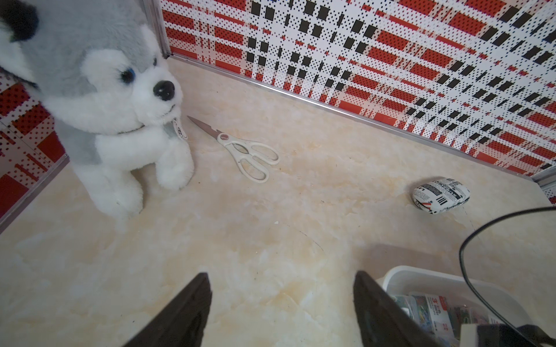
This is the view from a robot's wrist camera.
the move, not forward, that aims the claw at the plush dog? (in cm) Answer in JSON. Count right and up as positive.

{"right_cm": -14.2, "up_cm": 9.8}

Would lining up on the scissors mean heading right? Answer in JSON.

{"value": false}

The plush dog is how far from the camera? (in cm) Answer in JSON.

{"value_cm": 13.8}

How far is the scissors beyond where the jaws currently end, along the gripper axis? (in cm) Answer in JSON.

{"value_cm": 29.4}

